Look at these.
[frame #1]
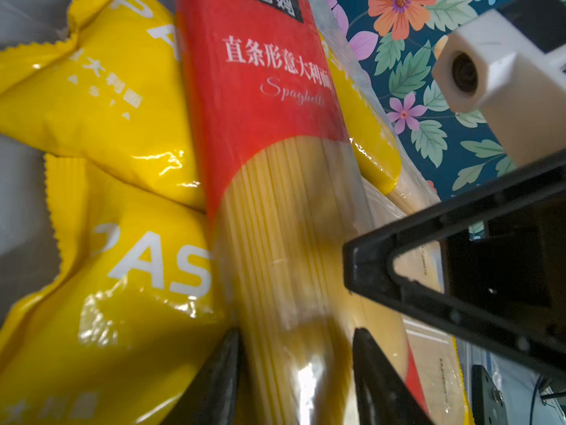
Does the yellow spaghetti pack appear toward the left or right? Left
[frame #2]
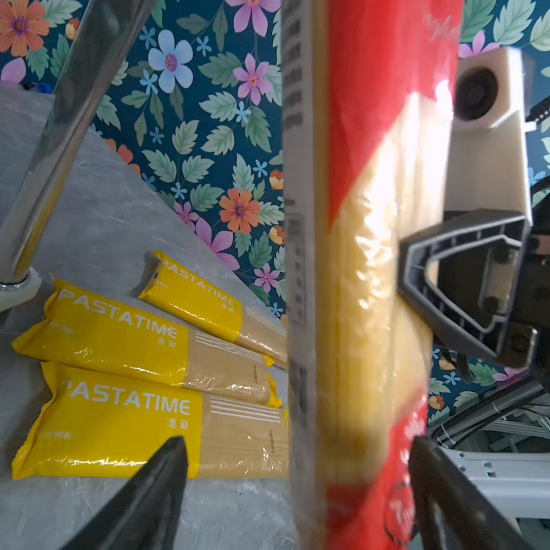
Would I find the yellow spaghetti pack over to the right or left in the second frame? Left
